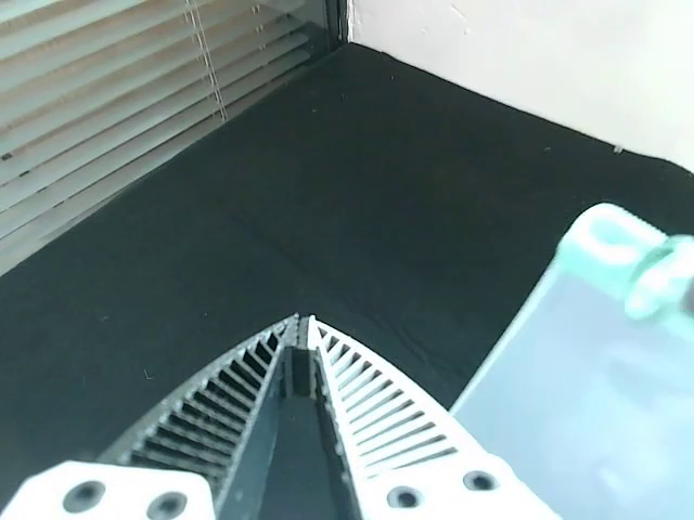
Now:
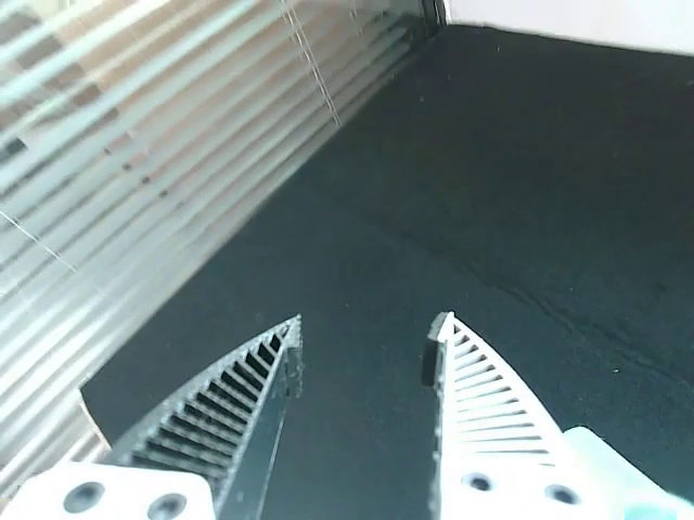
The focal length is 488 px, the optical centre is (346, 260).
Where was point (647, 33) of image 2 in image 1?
[523, 94]
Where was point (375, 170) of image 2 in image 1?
[258, 174]
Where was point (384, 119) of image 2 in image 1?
[274, 123]
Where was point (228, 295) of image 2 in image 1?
[69, 286]
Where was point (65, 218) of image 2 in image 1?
out of view
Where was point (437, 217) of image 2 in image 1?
[314, 233]
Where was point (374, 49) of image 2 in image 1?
[273, 49]
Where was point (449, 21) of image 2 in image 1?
[350, 39]
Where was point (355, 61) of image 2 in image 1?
[251, 57]
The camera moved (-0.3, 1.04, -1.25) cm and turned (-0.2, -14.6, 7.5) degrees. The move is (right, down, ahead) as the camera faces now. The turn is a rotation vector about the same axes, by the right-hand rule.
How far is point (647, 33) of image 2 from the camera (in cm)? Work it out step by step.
Match in image 1: (523, 94)
Lens distortion: small
Without the rotation = (523, 94) rotated by (0.2, 14.6, -7.5) degrees = (653, 36)
Disparity in x = 653 - 647 = 6 px, too small to triangulate
Depth ~ 45.6 cm
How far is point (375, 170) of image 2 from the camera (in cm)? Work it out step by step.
Match in image 1: (258, 174)
Lens distortion: small
Without the rotation = (258, 174) rotated by (0.2, 14.6, -7.5) degrees = (373, 178)
Disparity in y = 178 - 170 = 8 px, too small to triangulate
Depth ~ 51.0 cm
